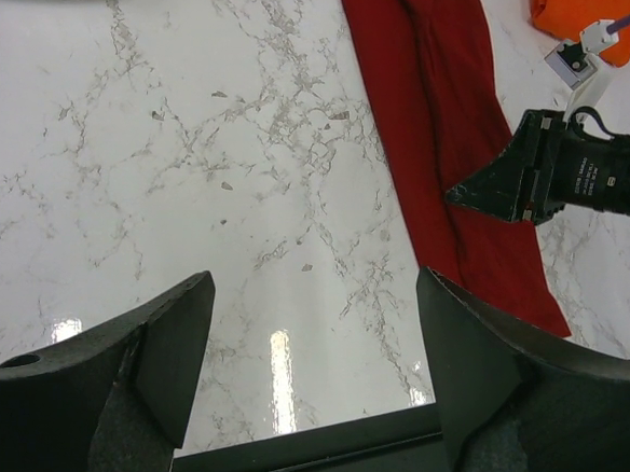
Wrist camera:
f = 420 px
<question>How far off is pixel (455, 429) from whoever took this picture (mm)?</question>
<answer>109 mm</answer>
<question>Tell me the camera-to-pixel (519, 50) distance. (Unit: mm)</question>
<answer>586 mm</answer>
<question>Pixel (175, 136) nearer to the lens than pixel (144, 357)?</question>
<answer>no</answer>
